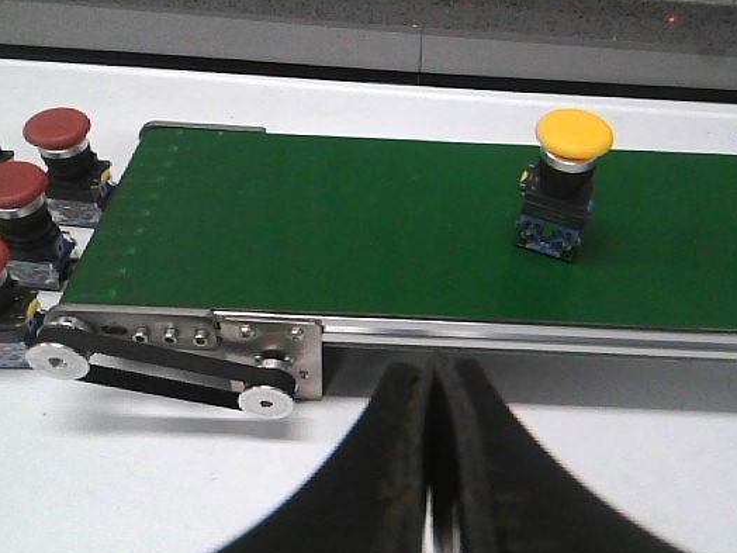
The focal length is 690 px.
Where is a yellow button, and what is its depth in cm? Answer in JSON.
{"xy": [571, 134], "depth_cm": 33.3}
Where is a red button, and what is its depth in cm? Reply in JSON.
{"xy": [58, 127], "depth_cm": 42.4}
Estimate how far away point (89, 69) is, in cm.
60.4
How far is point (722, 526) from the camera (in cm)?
34.9
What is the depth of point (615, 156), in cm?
44.5
